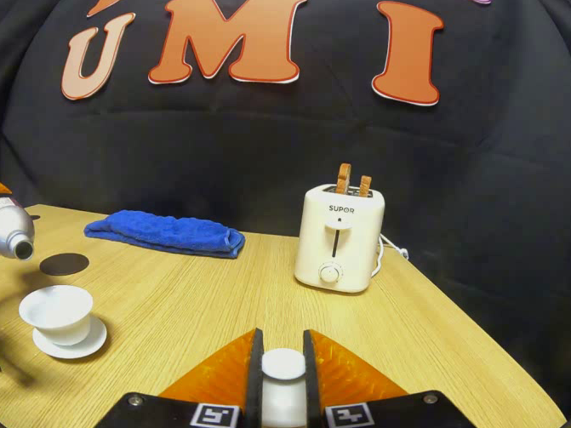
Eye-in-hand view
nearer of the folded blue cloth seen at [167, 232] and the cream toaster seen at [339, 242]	The cream toaster
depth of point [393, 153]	0.537 m
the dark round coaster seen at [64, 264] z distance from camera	0.350 m
